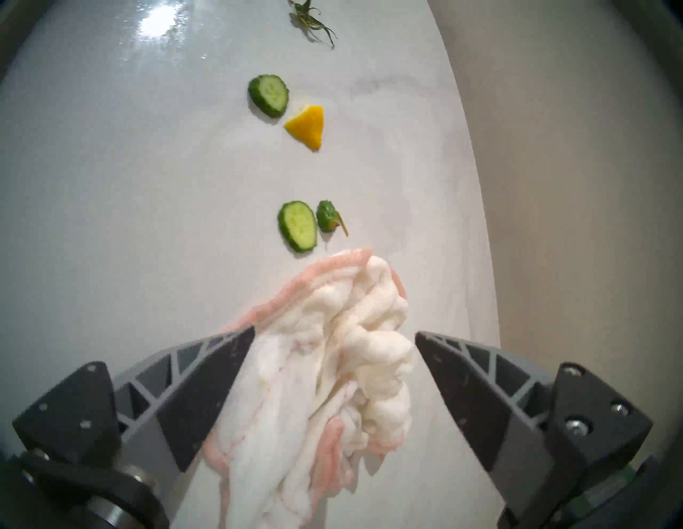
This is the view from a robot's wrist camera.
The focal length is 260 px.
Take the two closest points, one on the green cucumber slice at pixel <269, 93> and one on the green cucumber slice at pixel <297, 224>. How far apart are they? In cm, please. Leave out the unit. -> 5.2
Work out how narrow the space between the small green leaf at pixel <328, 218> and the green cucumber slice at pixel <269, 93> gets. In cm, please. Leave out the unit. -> 5.7
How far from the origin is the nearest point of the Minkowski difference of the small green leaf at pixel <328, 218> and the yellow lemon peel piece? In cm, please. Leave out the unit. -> 3.6
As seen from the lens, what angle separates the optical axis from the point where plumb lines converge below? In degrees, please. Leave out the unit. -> 51
